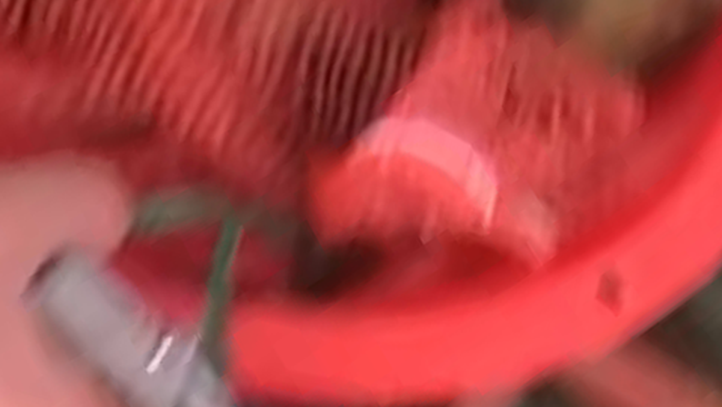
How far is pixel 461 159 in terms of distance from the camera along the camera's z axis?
0.29 metres

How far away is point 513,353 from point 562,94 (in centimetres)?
7.7

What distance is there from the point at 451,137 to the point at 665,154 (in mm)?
88

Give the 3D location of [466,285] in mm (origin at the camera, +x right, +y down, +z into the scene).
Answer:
(30, 23, 325)

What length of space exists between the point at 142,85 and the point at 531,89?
0.11 m

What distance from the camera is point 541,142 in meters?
0.30

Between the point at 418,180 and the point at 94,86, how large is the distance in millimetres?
100

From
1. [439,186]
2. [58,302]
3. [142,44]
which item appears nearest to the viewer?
[58,302]

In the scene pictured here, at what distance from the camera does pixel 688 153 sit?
34.1 centimetres

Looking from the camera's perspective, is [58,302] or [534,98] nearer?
[58,302]

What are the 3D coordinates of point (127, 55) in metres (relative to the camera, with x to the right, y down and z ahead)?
(-0.065, -0.042, 0.325)

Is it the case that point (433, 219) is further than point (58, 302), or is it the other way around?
point (433, 219)

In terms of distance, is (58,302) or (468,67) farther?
(468,67)

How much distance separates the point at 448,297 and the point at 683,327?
797 mm

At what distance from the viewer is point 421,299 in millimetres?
324

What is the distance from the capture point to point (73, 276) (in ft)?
0.86

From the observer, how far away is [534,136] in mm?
302

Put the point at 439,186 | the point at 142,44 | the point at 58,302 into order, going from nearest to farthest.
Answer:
the point at 58,302 < the point at 439,186 < the point at 142,44

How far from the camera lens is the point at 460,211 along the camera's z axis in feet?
0.99

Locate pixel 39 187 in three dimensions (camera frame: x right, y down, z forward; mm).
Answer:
(-70, -3, 252)

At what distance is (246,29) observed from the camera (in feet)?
1.08

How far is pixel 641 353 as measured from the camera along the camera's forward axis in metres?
1.05

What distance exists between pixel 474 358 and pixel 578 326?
3.2 cm
